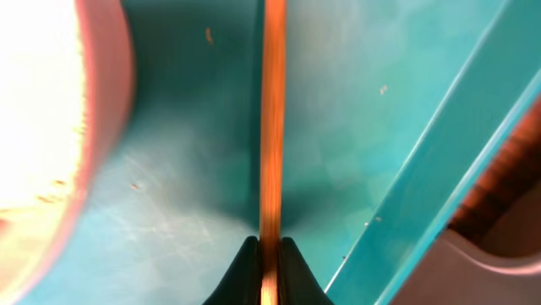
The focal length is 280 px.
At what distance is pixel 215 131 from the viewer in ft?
0.301

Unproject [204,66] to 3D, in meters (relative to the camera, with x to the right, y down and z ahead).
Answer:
(-0.019, -0.026, 0.085)

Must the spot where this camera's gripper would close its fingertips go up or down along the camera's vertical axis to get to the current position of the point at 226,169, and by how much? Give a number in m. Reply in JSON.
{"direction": "up", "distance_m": 0.029}

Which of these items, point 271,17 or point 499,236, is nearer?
point 271,17

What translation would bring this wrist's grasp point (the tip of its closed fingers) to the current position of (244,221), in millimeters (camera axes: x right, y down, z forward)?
(-9, -9, 8)

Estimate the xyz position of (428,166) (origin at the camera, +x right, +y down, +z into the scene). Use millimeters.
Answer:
(57, 5, 97)

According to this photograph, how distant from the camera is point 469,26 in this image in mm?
87

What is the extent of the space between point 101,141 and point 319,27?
76 mm

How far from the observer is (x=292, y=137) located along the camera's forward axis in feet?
0.309

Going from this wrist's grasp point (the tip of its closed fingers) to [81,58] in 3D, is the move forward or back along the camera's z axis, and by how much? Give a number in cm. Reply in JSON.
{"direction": "back", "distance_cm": 2.0}

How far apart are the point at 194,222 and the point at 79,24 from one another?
71 mm

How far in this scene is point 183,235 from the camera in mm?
103

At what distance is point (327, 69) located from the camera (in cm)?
8.8

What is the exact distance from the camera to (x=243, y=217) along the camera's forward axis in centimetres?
10.2

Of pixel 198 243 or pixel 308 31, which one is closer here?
pixel 308 31

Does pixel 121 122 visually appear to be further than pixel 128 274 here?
No

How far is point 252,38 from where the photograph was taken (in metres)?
0.083

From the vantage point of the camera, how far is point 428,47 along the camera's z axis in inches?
3.48

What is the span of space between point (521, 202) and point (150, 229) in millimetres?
146

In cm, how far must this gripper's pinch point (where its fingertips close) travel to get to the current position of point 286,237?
0.8

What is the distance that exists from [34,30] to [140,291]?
3.82 inches

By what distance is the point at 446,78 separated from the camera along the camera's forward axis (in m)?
0.092

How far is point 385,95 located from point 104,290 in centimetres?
13.0

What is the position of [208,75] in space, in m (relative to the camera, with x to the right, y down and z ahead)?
(-0.019, -0.024, 0.086)

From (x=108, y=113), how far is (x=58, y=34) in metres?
0.023
